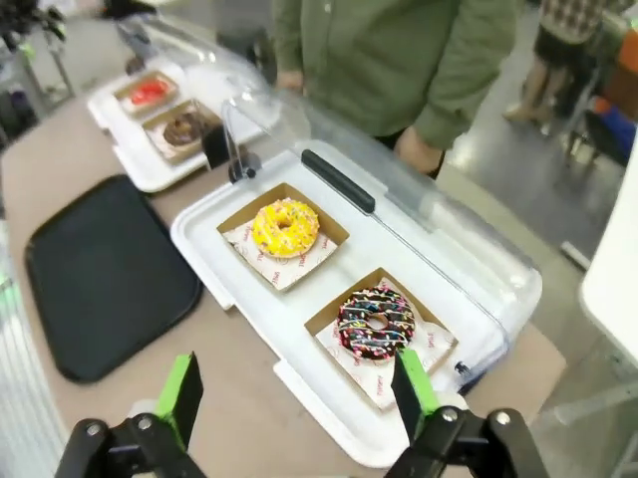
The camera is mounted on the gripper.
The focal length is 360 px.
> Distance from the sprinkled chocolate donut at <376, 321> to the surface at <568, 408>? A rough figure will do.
72 cm
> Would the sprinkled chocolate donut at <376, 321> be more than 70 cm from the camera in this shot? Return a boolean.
false
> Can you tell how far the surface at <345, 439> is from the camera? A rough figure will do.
35 cm
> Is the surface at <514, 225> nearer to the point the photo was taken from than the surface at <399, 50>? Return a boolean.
false
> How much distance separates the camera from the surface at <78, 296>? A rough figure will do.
47 cm
